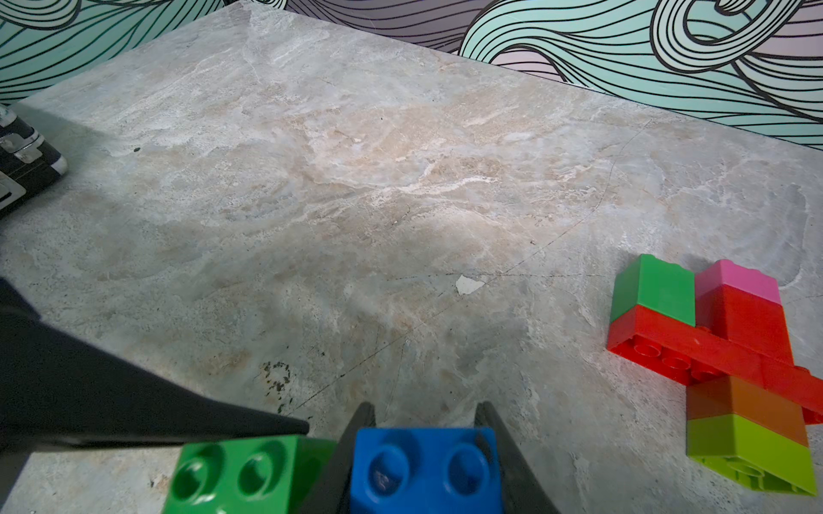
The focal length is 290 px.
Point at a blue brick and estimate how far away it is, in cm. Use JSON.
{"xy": [421, 470], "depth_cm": 5.8}
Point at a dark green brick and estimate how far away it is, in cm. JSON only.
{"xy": [656, 284], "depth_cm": 18.2}
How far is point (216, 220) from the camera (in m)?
0.23
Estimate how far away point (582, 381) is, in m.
0.18
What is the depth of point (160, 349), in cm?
18.0
